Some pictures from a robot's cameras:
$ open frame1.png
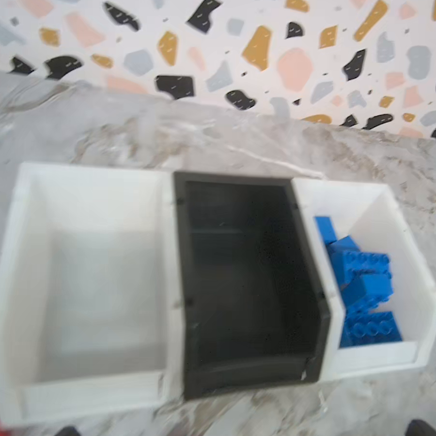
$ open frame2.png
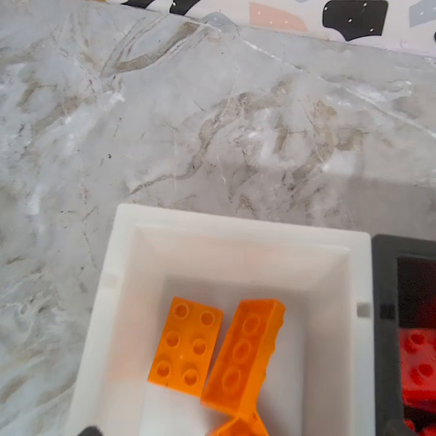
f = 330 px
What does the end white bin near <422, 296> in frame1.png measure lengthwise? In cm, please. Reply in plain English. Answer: Lengthwise, the end white bin near <422, 296> in frame1.png comes in at around 18 cm.
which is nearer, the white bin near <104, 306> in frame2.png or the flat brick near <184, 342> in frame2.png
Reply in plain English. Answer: Of the white bin near <104, 306> in frame2.png and the flat brick near <184, 342> in frame2.png, the one in front from the camera's view is the white bin.
